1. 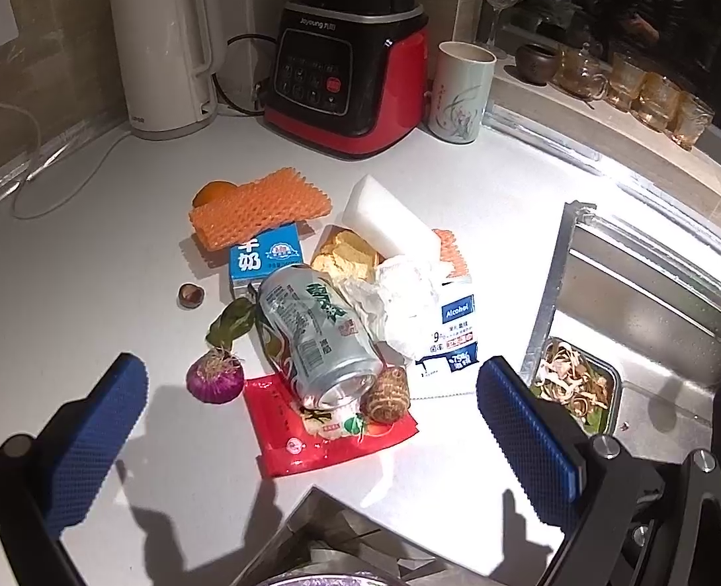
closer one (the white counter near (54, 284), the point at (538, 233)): The white counter near (54, 284).
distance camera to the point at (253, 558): 239 mm.
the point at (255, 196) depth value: 368 mm.
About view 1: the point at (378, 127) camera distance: 496 mm.
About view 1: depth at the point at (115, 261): 382 mm.
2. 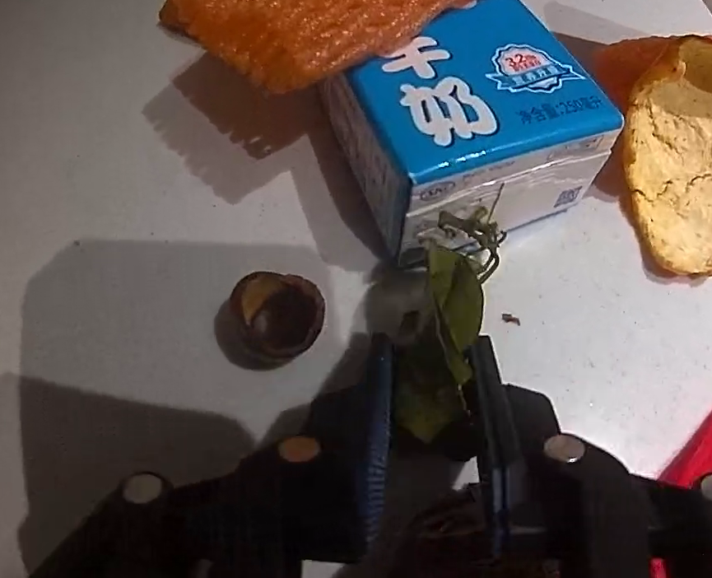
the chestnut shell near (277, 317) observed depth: 126 mm.
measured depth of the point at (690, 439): 122 mm.
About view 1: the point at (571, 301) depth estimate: 622 mm.
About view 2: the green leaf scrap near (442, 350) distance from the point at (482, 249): 36 mm.
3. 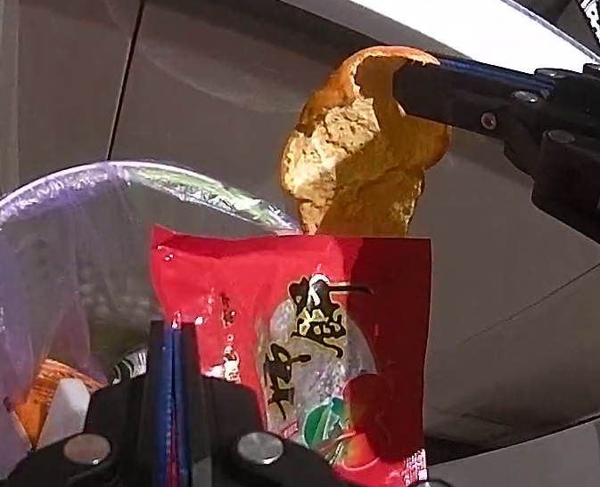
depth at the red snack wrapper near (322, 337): 155 mm.
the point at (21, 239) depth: 310 mm.
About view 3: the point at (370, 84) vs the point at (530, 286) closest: The point at (370, 84).
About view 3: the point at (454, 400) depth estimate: 805 mm.
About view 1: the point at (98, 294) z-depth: 354 mm.
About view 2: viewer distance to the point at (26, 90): 176 mm.
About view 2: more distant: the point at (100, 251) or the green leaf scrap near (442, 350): The point at (100, 251).
